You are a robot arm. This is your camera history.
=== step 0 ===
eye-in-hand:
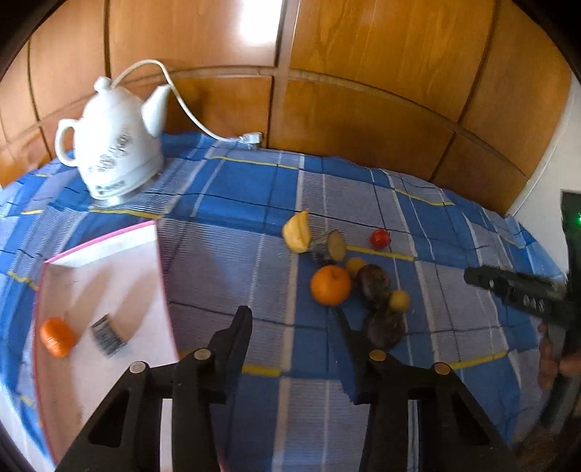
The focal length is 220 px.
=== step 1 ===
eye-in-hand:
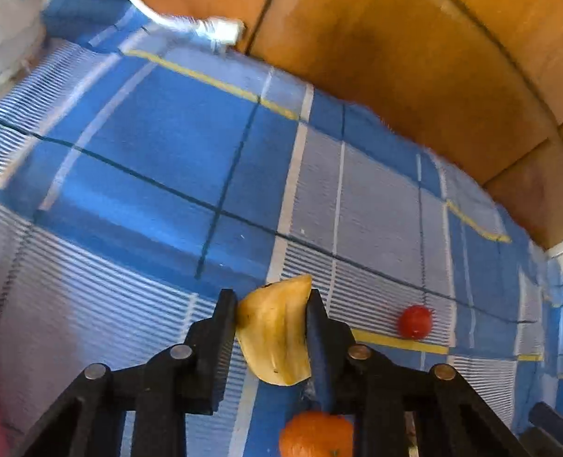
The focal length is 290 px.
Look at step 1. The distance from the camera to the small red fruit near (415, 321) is 0.175 metres.
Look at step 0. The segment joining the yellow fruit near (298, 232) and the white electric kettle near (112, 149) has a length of 0.279 metres.
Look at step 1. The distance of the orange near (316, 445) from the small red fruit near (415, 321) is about 0.110 metres.
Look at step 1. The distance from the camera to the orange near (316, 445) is 0.102 metres.
